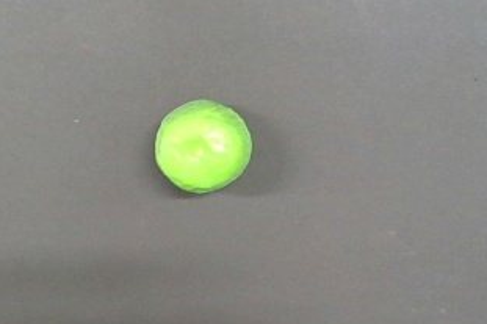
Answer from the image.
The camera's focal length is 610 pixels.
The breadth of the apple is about 8cm.
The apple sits 45cm from the camera.
